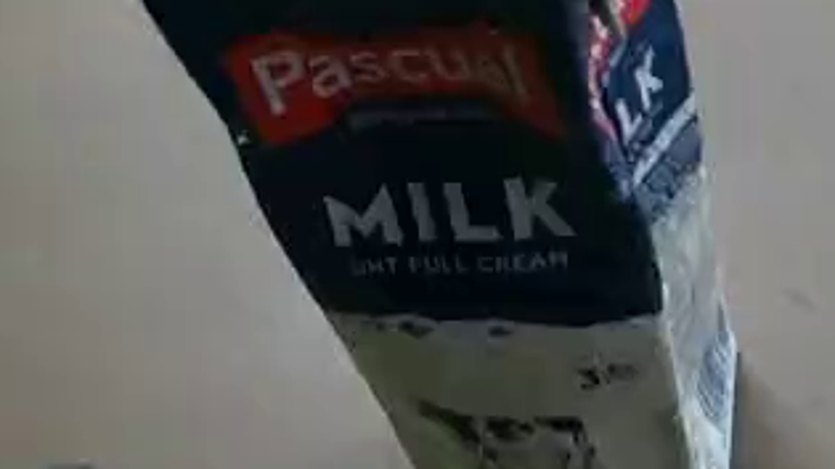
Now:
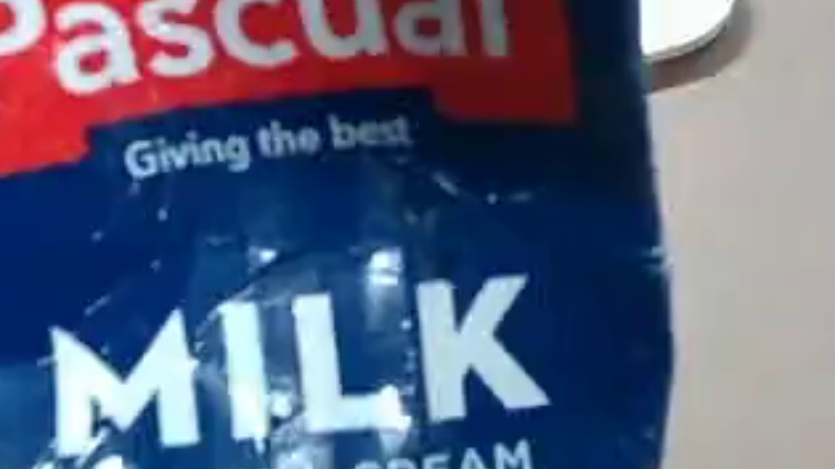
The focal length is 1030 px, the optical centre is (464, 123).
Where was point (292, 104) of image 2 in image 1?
moved
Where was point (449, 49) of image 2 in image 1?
moved
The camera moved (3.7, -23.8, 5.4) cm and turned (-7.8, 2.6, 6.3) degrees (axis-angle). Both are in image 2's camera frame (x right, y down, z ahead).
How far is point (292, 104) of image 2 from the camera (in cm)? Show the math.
In image 1: it moved, so can't triangulate
Estimated depth ≈ 8.2 cm
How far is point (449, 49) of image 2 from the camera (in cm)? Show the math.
In image 1: it moved, so can't triangulate
Estimated depth ≈ 7.8 cm
